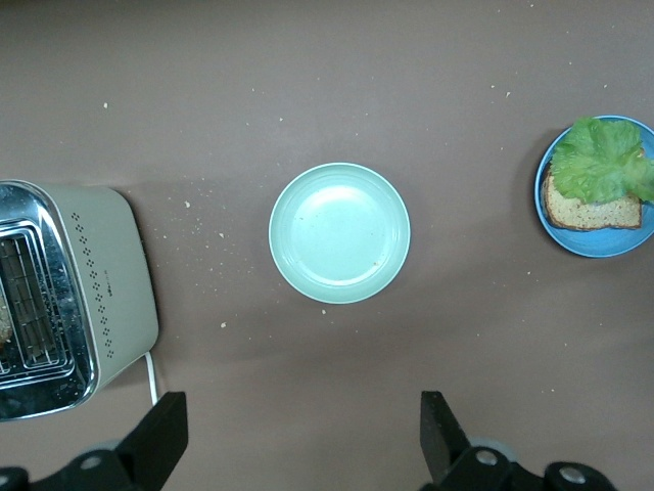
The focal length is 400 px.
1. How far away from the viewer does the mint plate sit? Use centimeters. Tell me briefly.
Its depth is about 57.5 centimeters.
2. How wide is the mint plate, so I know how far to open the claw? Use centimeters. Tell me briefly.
Around 19.9 centimeters, I'd say.
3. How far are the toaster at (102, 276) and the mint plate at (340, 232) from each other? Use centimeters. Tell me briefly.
Around 30.8 centimeters, point to point.
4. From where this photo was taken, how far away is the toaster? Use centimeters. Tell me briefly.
45.2 centimeters or so.
